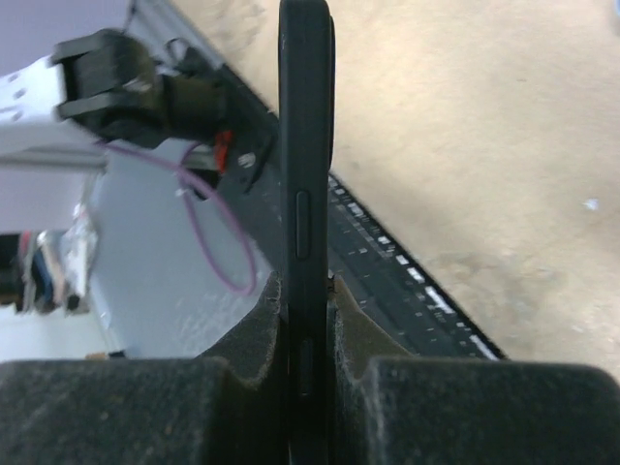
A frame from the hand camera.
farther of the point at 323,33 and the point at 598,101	The point at 598,101
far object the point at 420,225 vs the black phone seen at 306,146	The point at 420,225
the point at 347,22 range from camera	32.9 centimetres
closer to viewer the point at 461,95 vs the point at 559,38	The point at 559,38
